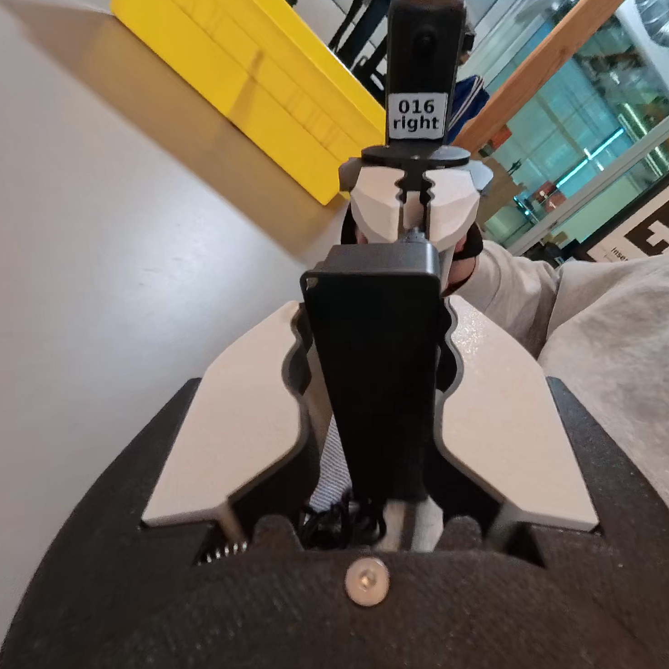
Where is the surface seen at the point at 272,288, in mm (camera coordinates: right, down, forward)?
(-43, -33, 273)

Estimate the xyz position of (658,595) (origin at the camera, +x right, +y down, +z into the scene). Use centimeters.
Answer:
(4.6, 3.7, 4.8)

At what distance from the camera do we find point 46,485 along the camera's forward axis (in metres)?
0.13

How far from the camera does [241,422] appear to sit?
0.08 meters

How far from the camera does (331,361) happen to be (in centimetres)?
13.6

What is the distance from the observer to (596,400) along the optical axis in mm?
241

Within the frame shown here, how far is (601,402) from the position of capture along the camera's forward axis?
9.33 inches

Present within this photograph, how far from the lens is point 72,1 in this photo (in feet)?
1.13

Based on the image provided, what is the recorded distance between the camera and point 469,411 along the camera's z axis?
0.261 ft

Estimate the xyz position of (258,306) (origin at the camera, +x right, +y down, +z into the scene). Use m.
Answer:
(-0.049, -0.018, 0.252)

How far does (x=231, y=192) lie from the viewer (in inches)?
12.54

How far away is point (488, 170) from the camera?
0.701ft

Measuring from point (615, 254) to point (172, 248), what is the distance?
834 millimetres

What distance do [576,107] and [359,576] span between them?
6.45 meters

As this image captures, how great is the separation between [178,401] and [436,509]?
0.21 metres

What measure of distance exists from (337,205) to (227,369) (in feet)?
1.33

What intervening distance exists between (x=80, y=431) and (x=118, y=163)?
0.18 metres

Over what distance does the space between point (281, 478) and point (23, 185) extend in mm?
214
